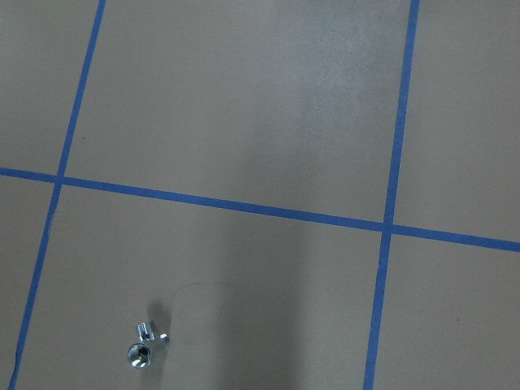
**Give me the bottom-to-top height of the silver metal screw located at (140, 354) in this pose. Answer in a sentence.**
It stands 5.7 cm high.

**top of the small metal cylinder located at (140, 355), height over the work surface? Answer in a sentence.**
It reaches 5.7 cm.

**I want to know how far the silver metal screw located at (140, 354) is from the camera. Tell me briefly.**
Somewhere near 38.1 cm.

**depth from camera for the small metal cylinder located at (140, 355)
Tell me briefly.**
Close to 37.8 cm.

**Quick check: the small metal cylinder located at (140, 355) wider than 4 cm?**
no

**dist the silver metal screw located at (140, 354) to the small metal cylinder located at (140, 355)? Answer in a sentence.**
The distance is about 0.2 cm.

